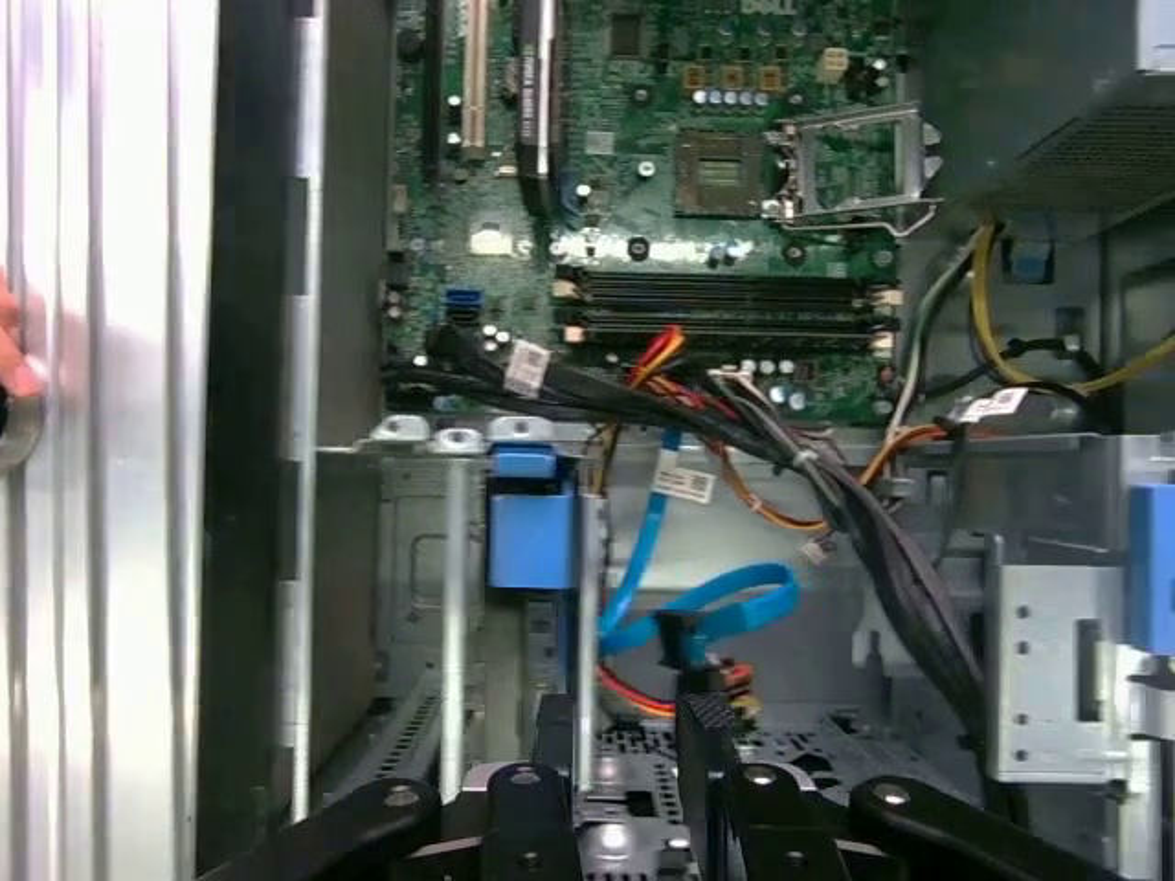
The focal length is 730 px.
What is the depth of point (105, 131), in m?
0.365
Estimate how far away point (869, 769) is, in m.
0.299
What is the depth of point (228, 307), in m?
0.189
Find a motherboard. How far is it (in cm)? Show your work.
Pixel: (617, 169)
Edges: (390, 198), (886, 212)
Apparent size = √((886 - 390)² + (212 - 198)²) = 496 px
True size ≈ 23.4 cm
Distance = focal length · true size / apparent size = 730 · 23.4 / 496 = 34.4 cm
